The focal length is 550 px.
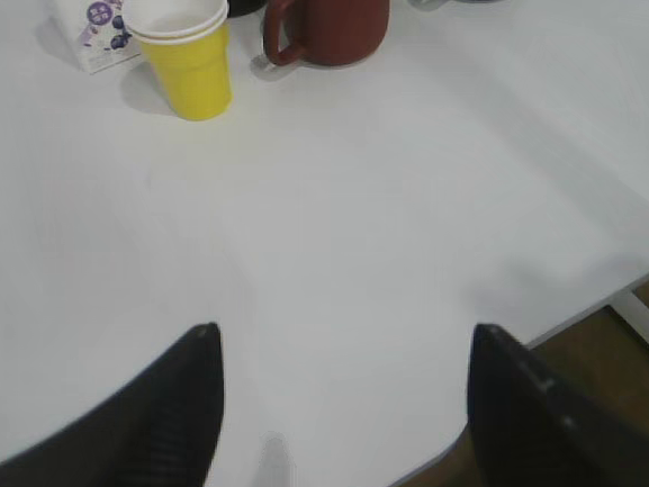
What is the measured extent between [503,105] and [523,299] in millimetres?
170

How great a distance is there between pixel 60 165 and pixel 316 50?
213 millimetres

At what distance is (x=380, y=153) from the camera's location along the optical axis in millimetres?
392

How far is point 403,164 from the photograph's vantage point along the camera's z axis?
384mm

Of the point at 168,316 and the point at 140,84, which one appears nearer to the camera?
the point at 168,316

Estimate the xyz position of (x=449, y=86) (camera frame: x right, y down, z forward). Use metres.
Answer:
(0.099, -0.125, 0.432)

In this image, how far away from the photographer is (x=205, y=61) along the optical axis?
1.236ft

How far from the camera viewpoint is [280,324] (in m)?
0.316

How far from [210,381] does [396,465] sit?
0.614ft

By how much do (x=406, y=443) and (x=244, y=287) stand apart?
4.95 inches

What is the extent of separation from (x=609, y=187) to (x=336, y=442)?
0.242m

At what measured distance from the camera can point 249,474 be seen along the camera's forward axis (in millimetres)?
271

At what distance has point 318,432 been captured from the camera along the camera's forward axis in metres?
0.281

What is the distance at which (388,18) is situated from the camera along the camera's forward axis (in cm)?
45.2

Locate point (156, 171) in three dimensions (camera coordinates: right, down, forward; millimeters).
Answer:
(-118, -51, 391)

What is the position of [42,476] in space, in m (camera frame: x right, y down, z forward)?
(-0.033, 0.027, 0.067)

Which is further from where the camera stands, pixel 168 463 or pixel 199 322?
pixel 199 322

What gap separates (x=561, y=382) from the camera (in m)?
0.093

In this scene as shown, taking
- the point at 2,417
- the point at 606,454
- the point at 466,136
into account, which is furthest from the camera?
the point at 466,136

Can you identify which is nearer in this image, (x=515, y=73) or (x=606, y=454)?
(x=606, y=454)

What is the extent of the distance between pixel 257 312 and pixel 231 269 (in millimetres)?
35

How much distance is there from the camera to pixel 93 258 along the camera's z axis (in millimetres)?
349

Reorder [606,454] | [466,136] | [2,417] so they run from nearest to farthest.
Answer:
[606,454]
[2,417]
[466,136]
